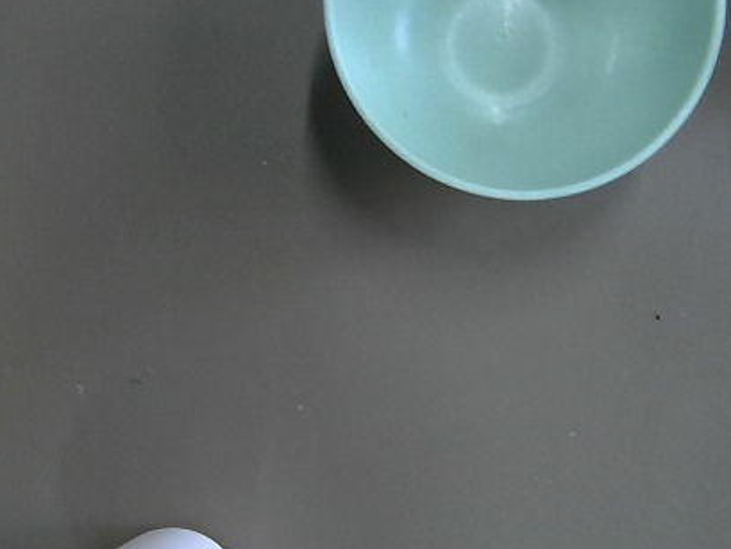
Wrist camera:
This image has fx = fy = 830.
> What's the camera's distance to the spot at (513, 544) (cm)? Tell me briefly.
About 33.4 centimetres.
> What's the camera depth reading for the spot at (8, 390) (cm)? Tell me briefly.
Roughly 34.0 centimetres from the viewpoint.
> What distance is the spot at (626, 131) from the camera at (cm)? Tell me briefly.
28.9 centimetres, roughly.
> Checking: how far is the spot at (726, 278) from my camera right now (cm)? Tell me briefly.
About 32.7 centimetres.
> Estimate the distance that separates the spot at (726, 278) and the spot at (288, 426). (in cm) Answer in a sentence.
They're about 18.5 centimetres apart.
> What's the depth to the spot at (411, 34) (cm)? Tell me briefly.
About 31.8 centimetres from the camera.
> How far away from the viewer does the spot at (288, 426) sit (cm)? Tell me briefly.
Maybe 33.6 centimetres.
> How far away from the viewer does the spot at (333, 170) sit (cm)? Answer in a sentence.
The camera is 33.2 centimetres from the spot at (333, 170).
